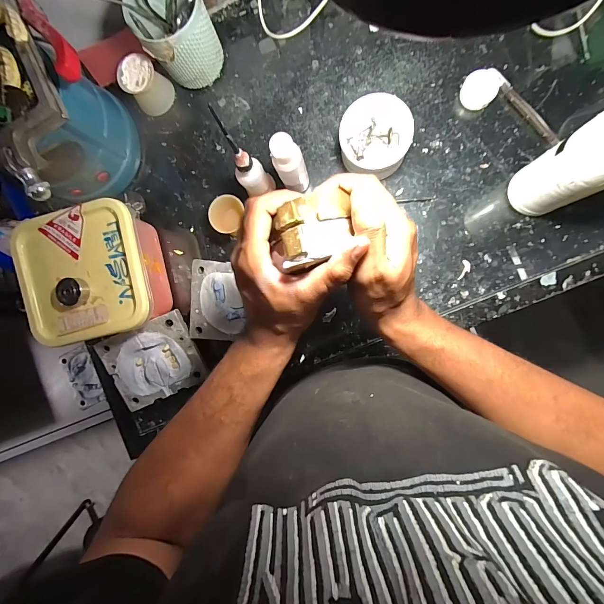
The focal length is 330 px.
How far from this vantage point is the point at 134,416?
54.0cm

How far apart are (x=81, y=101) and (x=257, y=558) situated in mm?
523

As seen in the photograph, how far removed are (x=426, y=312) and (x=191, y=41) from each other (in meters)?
0.442

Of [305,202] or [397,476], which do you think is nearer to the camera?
[397,476]

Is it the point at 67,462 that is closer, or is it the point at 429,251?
the point at 429,251

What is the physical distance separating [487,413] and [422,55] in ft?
1.607

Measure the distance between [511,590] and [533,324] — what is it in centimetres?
149.9

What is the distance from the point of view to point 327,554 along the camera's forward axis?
0.162 metres

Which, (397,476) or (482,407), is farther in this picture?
(482,407)

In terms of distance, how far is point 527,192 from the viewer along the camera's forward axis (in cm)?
42.4

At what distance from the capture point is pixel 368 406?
258mm

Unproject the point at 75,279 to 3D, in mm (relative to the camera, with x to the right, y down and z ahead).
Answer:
(-295, -29, 428)

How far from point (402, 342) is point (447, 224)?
27.0 centimetres

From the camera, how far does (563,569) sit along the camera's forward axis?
0.482 ft

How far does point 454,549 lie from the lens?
15.4 centimetres

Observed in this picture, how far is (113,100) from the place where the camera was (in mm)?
495

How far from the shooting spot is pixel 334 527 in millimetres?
175

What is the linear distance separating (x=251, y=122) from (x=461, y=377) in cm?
46.2

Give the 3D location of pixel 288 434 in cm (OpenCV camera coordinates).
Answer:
(-1.1, 10.5, 26.2)

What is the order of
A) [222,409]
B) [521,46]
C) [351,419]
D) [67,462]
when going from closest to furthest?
[351,419] → [222,409] → [521,46] → [67,462]

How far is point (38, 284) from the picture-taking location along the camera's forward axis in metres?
0.446

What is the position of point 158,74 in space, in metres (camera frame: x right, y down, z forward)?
(-0.214, -0.340, 0.491)

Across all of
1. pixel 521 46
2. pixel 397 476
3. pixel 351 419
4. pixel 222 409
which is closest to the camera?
pixel 397 476
